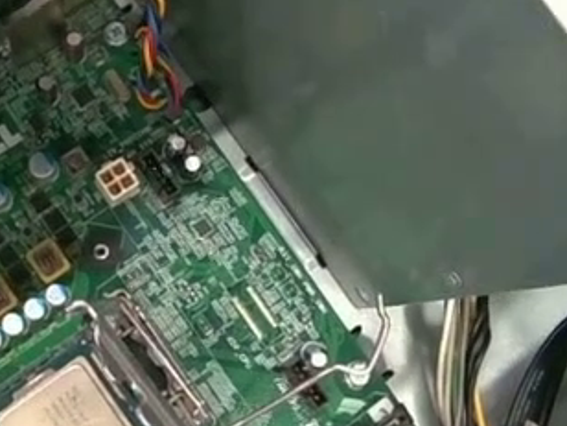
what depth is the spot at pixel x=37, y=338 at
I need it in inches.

8.2

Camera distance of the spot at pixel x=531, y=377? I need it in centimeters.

22.6

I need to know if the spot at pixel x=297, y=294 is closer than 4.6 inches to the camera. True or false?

False

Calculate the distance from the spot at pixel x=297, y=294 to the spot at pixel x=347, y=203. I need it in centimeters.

4.5

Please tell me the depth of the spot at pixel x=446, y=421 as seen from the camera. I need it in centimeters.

23.4

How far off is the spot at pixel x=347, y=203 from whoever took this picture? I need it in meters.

0.199

